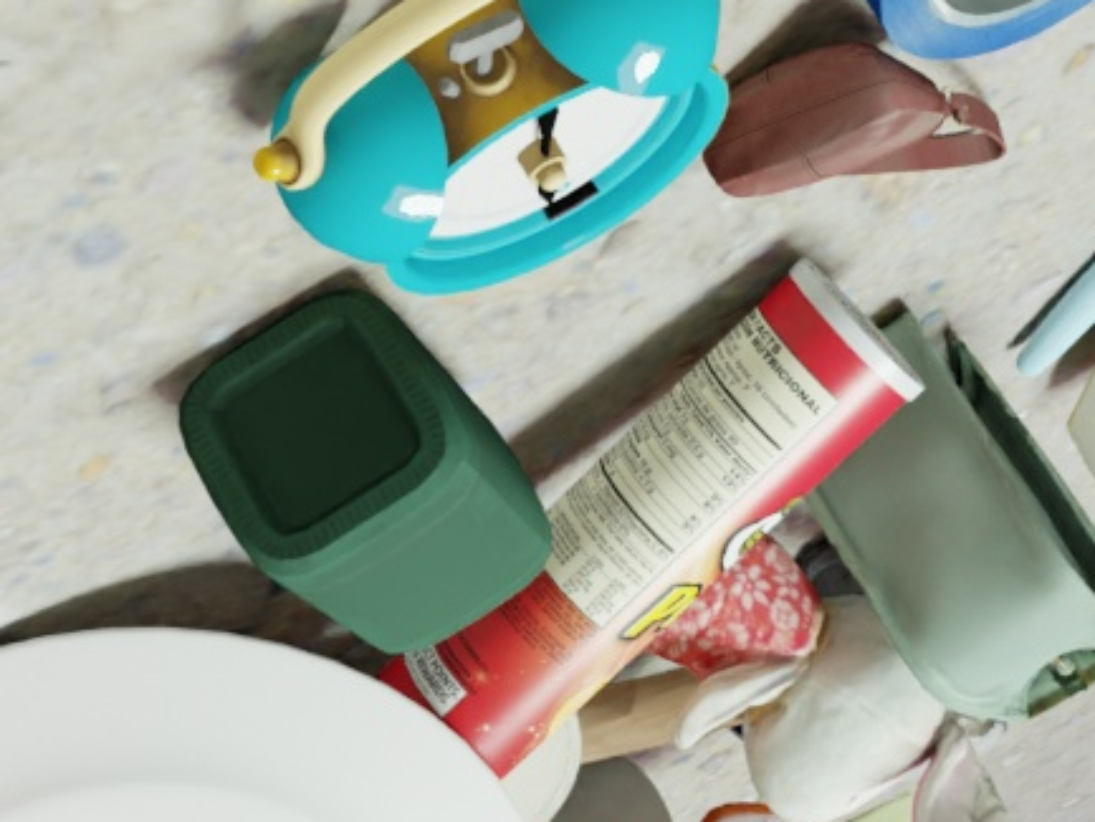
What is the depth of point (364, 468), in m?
0.574
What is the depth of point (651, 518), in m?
0.663
